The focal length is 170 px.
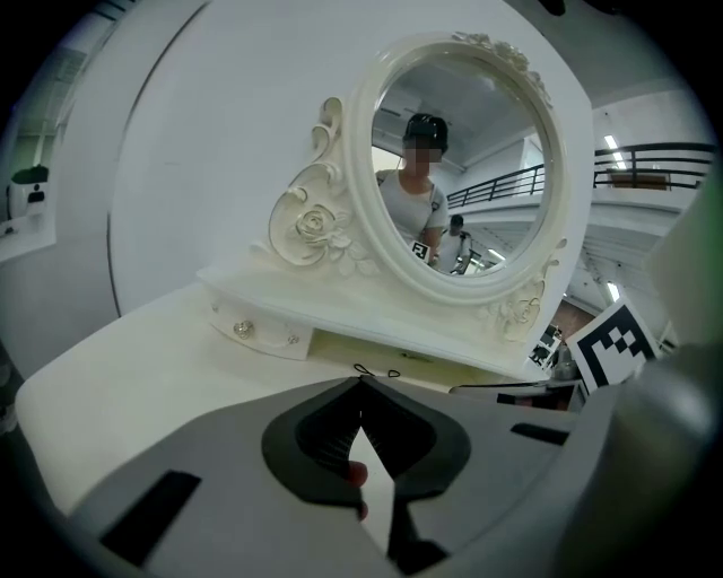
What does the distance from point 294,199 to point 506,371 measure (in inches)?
18.92

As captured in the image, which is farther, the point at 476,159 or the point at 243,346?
the point at 476,159

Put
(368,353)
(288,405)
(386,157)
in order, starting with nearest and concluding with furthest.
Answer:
(288,405) < (368,353) < (386,157)

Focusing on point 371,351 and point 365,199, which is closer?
point 365,199

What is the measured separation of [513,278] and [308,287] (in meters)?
0.414

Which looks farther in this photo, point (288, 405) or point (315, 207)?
point (315, 207)

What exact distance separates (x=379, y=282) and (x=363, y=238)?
8.4cm

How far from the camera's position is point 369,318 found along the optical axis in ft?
0.821

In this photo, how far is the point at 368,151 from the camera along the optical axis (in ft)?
0.759

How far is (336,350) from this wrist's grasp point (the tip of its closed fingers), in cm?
19.0

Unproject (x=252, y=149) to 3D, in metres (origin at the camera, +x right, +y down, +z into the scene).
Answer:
(-0.201, -0.268, 0.235)

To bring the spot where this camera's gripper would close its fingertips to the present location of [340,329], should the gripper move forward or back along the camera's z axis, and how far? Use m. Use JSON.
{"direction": "forward", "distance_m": 0.093}

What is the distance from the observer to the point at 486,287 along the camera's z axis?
29.6 centimetres

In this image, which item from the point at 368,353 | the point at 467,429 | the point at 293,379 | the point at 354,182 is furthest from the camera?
the point at 368,353

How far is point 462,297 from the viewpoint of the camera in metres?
0.305

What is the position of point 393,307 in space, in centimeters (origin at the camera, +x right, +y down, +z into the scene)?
(6.6, 3.1, 32.2)

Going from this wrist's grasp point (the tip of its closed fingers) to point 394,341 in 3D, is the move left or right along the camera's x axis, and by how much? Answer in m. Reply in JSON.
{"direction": "right", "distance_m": 0.039}

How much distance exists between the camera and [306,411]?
2.56 inches

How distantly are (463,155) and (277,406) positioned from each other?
6316 millimetres

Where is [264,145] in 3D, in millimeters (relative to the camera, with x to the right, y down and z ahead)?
(-173, -269, 233)

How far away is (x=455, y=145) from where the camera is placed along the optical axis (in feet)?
12.065

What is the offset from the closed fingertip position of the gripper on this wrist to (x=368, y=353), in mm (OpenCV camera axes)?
(10, 65, 200)

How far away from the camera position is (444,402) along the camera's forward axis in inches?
2.79

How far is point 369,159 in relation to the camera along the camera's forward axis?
0.235 meters

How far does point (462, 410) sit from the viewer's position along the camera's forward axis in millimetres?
62

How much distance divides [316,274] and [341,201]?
0.133m
